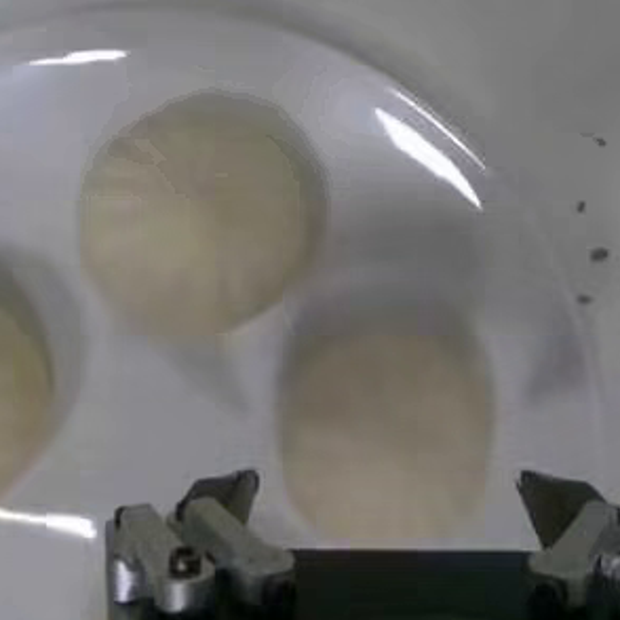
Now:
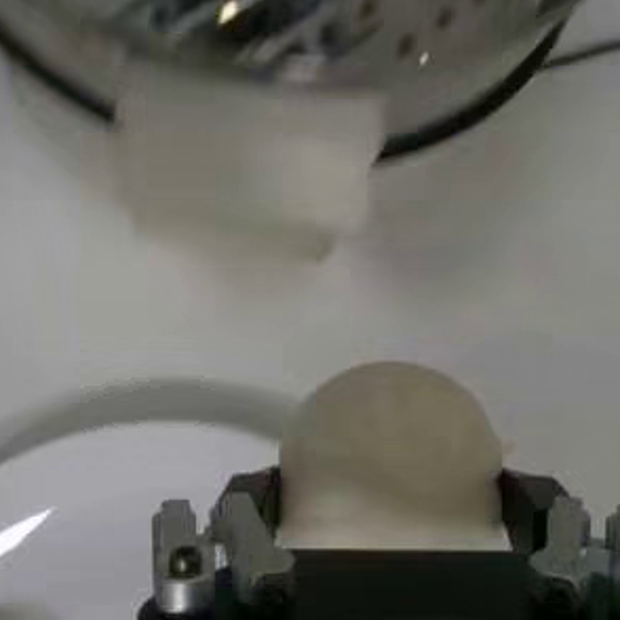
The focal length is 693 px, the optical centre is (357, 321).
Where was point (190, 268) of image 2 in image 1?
out of view
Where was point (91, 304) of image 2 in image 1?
out of view
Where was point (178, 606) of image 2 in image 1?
on the gripper
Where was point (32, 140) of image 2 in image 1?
out of view
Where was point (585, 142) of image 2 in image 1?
out of view
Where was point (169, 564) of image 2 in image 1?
on the gripper
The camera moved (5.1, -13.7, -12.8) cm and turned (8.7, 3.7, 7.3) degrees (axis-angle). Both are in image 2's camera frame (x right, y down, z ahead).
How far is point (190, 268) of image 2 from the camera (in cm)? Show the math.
Match in image 1: out of view, so can't triangulate
Estimated depth ≈ 43.5 cm
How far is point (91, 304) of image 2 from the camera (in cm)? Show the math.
Match in image 1: out of view, so can't triangulate
Estimated depth ≈ 41.7 cm
